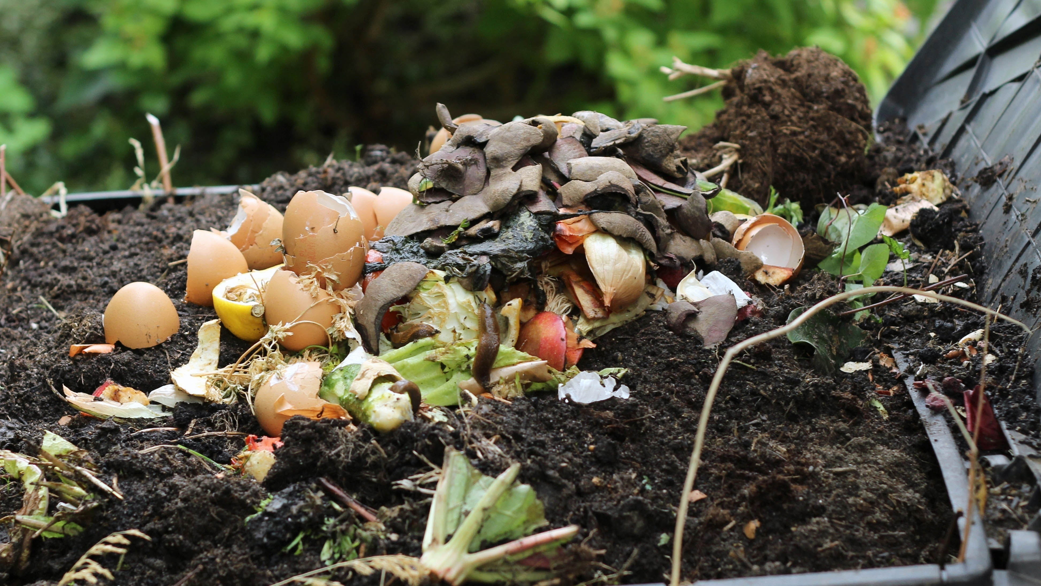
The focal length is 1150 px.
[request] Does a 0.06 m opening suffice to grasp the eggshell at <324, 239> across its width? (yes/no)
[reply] Yes
